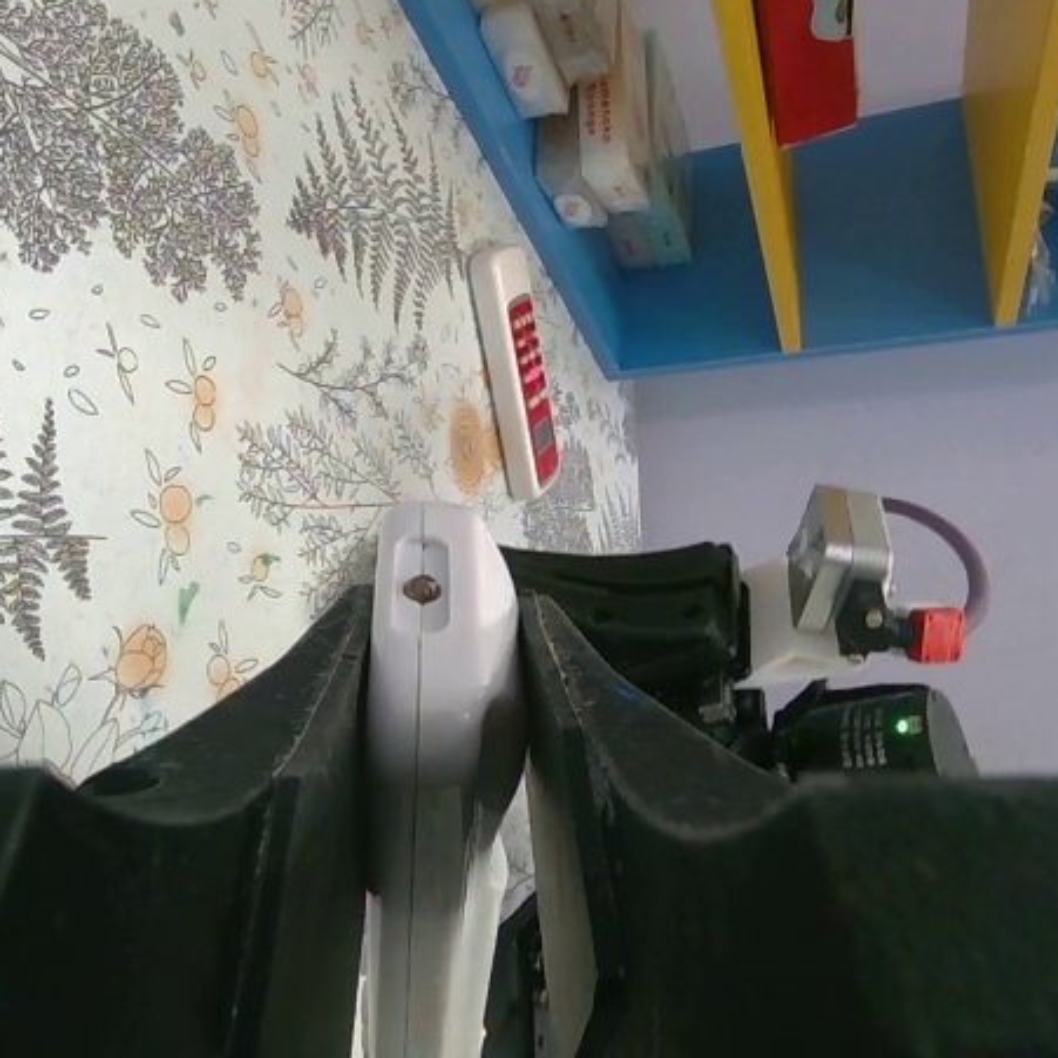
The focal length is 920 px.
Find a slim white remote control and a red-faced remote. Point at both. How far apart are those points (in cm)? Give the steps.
Slim white remote control: pixel (435, 754), depth ≈ 11.1 cm
Red-faced remote: pixel (514, 374), depth ≈ 47.5 cm
Difference across the image ≈ 10.2 cm
Depth difference = 47.5 - 11.1 = 36.4 cm
Total distance = sqrt(difference across the image^2 + depth difference^2) = sqrt(10.2^2 + 36.4^2) = 37.8 cm
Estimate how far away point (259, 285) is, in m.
0.300
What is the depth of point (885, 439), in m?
0.760
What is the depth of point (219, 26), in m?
0.289
